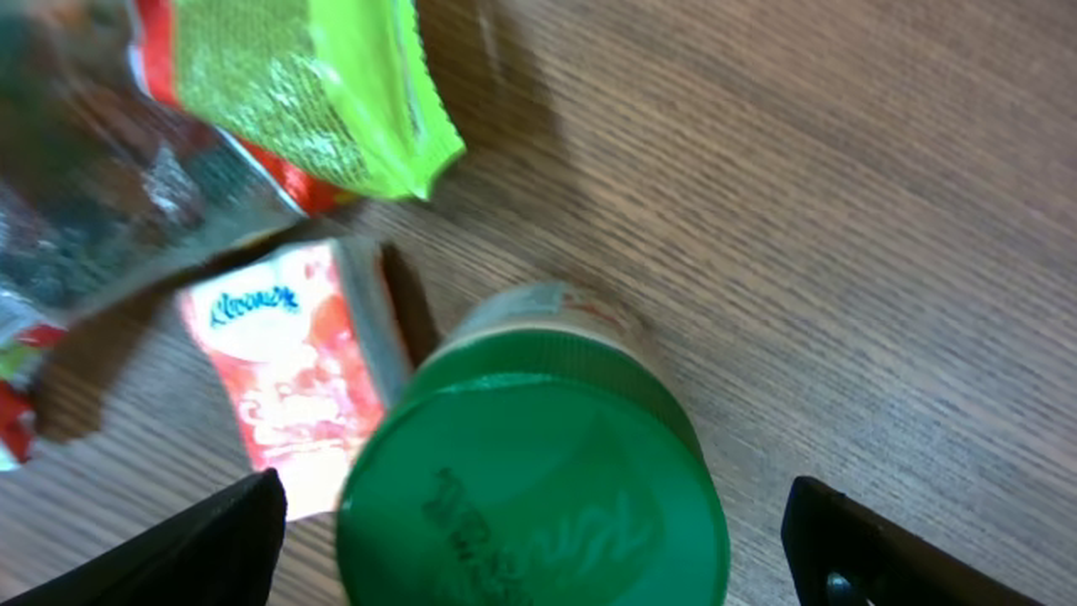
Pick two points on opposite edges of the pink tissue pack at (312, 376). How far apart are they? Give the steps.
True span: about 5.1 cm
Edges: (233, 410), (403, 338)
Span in pixels = sqrt((403 - 233)^2 + (410 - 338)^2) = 185 px
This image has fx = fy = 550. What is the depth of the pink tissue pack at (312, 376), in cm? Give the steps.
Depth = focal length * true span / span in pixels = 550 * 5.1 / 185 = 15.2 cm
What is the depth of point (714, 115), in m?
0.151
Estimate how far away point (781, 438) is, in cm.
16.8
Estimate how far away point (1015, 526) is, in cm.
16.7
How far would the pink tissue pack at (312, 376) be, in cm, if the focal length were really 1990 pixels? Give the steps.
Depth = focal length * true span / span in pixels = 1990 * 5.1 / 185 = 54.9 cm
